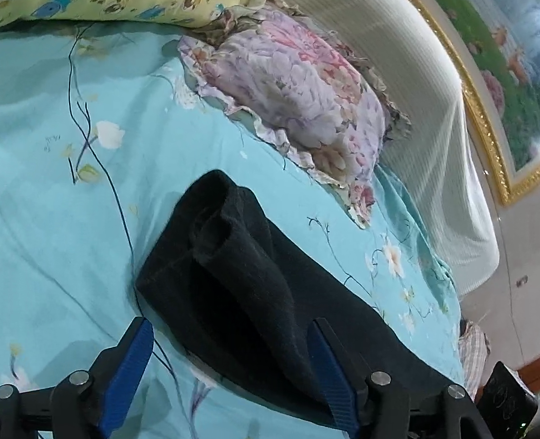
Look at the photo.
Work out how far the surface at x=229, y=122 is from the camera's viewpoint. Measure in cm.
33.8 cm
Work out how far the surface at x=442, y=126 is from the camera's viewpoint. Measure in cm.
55.1 cm
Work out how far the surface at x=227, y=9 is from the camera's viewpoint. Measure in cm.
33.4 cm
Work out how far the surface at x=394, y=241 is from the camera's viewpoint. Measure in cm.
66.0 cm
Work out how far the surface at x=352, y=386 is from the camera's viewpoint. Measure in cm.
6.8 cm
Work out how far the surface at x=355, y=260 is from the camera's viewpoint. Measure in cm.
43.1 cm
